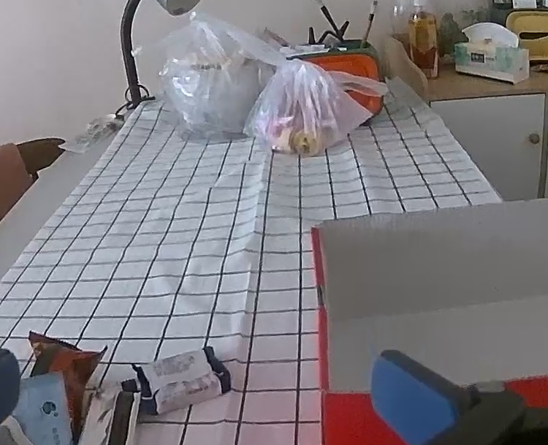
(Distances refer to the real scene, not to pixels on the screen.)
est. distance the spot at (376, 268) to the spot at (531, 226):
6.3 inches
nearer the camera, the spot at (376, 268) or the spot at (162, 253):
the spot at (376, 268)
the spot at (259, 226) distance to camera:
27.9 inches
